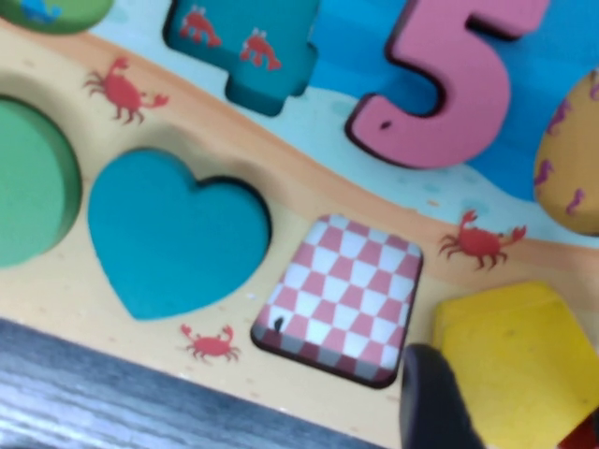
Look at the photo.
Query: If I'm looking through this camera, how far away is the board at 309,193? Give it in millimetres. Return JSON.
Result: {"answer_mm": 94}
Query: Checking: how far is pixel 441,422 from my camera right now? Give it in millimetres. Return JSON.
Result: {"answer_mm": 82}
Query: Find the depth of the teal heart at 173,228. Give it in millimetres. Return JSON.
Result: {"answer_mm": 90}
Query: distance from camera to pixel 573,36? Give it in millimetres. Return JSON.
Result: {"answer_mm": 87}
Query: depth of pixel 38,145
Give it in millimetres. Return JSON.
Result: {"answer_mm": 87}
